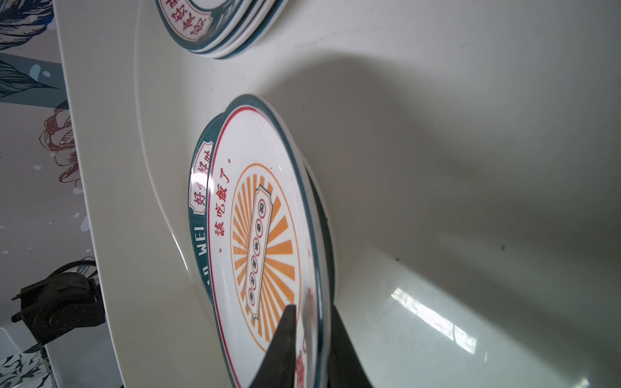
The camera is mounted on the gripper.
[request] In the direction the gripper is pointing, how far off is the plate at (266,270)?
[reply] 5 centimeters.
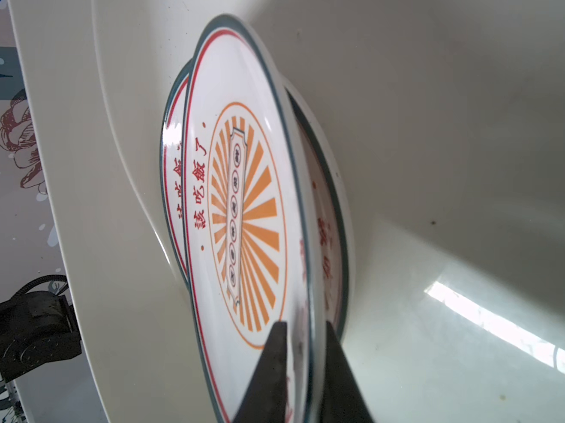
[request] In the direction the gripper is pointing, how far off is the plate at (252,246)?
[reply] 5 centimeters.
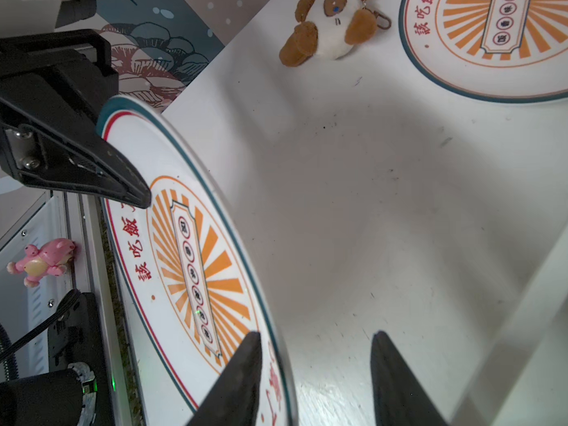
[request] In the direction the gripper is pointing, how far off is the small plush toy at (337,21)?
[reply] 22 centimeters.
